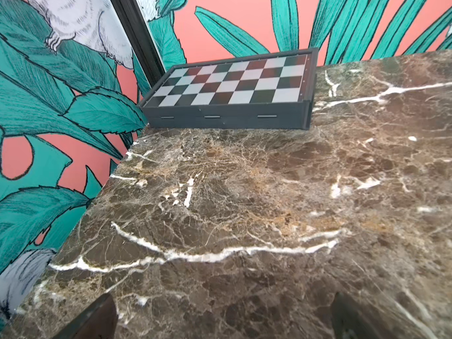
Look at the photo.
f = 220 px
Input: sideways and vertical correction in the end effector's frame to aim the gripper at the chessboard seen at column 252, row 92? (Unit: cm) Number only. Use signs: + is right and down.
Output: +4, -5
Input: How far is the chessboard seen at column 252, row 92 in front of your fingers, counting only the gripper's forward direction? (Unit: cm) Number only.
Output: 24
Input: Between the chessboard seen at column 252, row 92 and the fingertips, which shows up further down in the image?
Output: the fingertips
